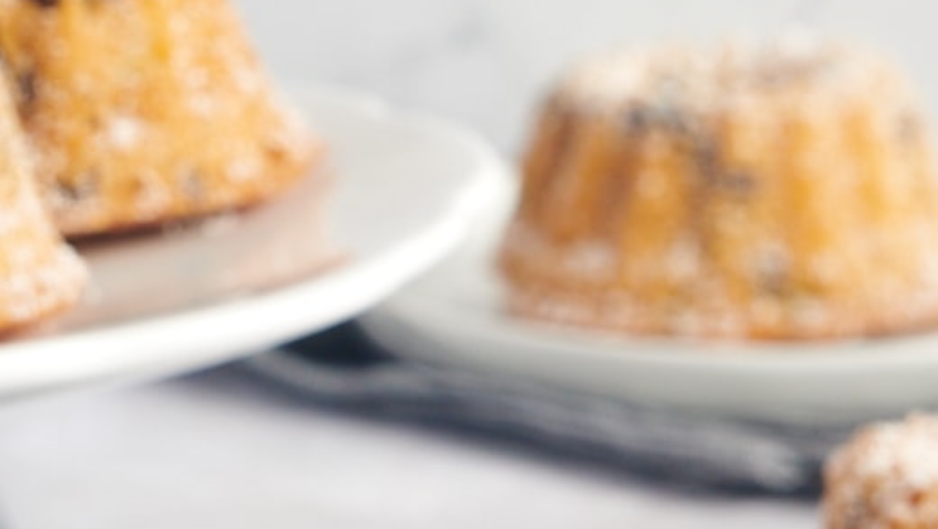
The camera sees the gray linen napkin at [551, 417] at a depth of 100.8 centimeters.
